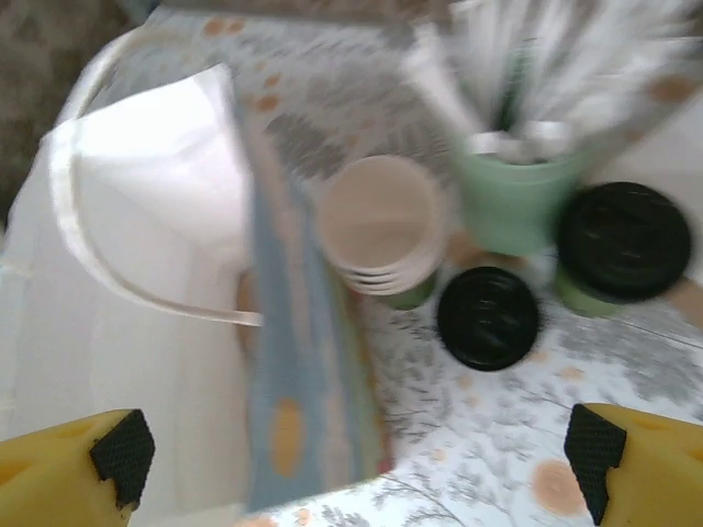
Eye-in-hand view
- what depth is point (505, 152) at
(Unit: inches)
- 10.6in
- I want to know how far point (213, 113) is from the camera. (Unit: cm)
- 24.0cm
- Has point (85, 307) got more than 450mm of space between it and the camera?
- No
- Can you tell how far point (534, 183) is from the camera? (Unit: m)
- 0.290m
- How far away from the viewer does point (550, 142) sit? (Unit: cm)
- 22.9cm
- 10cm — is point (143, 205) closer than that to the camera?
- No
